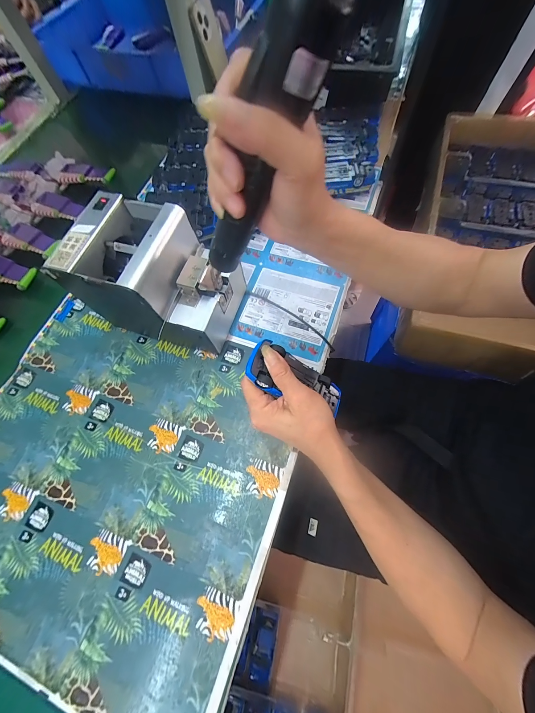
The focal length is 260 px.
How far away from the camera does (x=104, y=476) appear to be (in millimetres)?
335

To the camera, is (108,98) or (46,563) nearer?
(46,563)

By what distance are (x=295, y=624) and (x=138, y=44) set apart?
1.62m

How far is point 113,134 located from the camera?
804 millimetres

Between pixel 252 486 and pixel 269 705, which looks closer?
pixel 252 486

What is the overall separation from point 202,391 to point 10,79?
1052mm

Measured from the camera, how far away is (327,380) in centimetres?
32.1

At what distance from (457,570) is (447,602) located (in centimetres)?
3.4

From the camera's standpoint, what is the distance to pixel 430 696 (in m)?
0.52

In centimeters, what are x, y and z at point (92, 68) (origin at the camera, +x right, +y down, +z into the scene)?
(-44.9, -73.9, 66.1)

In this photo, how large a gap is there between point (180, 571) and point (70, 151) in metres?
1.12

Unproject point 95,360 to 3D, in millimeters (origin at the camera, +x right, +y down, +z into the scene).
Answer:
(-268, 7, 400)

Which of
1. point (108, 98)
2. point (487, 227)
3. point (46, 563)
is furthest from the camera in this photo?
point (108, 98)

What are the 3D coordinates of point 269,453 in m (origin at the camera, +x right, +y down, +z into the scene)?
(0.003, 0.124, 0.330)

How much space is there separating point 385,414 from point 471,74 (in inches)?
37.64

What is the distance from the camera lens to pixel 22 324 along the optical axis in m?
0.47

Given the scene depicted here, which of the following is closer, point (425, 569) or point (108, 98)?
point (425, 569)

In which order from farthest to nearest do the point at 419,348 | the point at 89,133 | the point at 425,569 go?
the point at 89,133, the point at 419,348, the point at 425,569

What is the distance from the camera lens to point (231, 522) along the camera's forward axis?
0.30 m

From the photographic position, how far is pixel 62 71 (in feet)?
2.23

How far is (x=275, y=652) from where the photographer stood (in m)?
0.55

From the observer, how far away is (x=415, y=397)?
0.45 meters

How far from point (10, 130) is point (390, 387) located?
111.7 cm
